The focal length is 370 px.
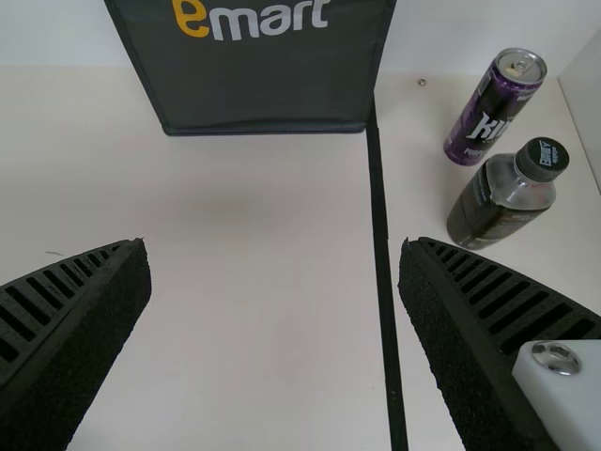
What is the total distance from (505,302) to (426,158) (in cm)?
47.7

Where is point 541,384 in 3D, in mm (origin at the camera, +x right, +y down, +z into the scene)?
(38, 25, 57)

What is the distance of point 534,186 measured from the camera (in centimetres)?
34.5

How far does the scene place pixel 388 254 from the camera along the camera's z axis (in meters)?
0.463

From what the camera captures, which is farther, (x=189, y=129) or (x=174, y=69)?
(x=189, y=129)

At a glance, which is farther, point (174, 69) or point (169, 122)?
point (169, 122)

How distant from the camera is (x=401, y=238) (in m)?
0.472

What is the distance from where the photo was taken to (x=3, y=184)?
49.2 cm

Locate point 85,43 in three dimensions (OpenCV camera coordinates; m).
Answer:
(-0.325, -0.273, 0.550)

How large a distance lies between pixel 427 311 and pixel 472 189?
0.353 meters

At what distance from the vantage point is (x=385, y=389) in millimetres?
396

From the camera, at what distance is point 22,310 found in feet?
0.250

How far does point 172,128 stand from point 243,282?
24.9 cm

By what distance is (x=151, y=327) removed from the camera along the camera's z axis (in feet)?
1.371

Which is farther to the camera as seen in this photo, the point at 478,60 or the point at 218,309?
the point at 478,60

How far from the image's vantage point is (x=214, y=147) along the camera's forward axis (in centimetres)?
52.4

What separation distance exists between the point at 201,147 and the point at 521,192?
15.78 inches

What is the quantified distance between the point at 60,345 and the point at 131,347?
384 mm

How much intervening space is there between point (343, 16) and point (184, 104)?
0.229 metres

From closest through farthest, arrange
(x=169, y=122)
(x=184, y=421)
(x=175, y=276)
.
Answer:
(x=184, y=421) → (x=175, y=276) → (x=169, y=122)

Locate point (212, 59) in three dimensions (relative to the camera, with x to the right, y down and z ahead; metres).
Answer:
(-0.095, -0.178, 0.394)

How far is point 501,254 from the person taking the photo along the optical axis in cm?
46.6

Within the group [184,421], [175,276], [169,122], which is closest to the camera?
[184,421]
